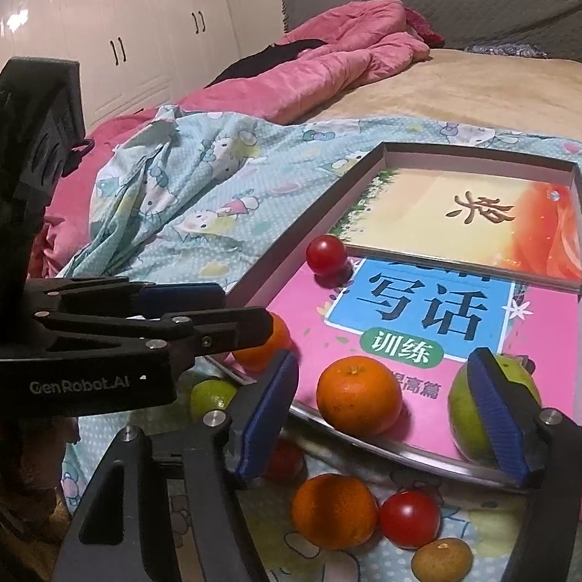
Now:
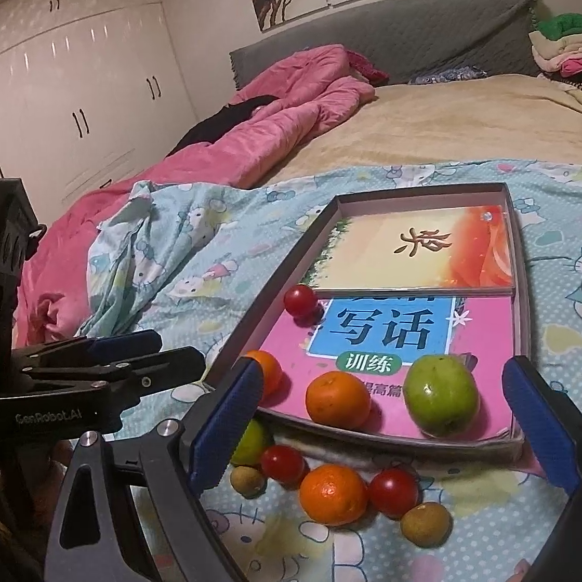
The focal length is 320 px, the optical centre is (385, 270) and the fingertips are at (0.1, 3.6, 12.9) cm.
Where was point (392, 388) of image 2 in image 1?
[428, 386]
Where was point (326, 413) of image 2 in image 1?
[345, 414]
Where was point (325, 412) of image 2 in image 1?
[343, 413]
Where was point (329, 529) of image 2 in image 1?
[322, 548]
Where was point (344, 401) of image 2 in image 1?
[370, 402]
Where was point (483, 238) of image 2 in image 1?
[550, 219]
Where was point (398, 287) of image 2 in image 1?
[447, 257]
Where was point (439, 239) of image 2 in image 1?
[500, 210]
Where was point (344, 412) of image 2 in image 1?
[368, 416]
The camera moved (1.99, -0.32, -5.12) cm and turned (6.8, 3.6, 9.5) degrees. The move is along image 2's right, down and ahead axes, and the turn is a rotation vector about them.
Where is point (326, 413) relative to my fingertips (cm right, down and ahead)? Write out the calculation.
Same point in image 1: (345, 414)
Lens distortion: significant, but it mostly cancels in the depth
With the camera's turn undone = (345, 414) rotated by (-6.8, -3.6, -9.5) degrees = (351, 471)
Parallax in y = 471 − 413 = 58 px
Pixels from centre = 471 − 270 = 201 px
Depth = (focal length × move down − pixels from centre × move ahead) / parallax = (320 × (-0.32) − 201 × (-5.12)) / 58 = (-102.4 − (-1029.12)) / 58 = 926.72 / 58 = 16.0 cm
Right of the camera ≈ -3.2 cm
Down from the camera ≈ 7.8 cm
Offset = (right, down, depth) − fingertips = (-3.2, 7.8, 16.0) − (0.1, 3.6, 12.9) = (-3.3, 4.2, 3.1) cm
Between the fingers? no
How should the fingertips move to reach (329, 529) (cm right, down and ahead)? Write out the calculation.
Same point in image 1: (322, 548)
Lens distortion: too large to triangulate
Estimated depth ≈ 14.3 cm
Right of the camera ≈ -3.4 cm
Down from the camera ≈ 15.6 cm
Offset = (right, down, depth) − fingertips = (-3.4, 15.6, 14.3) − (0.1, 3.6, 12.9) = (-3.5, 12.0, 1.4) cm
Between the fingers? no
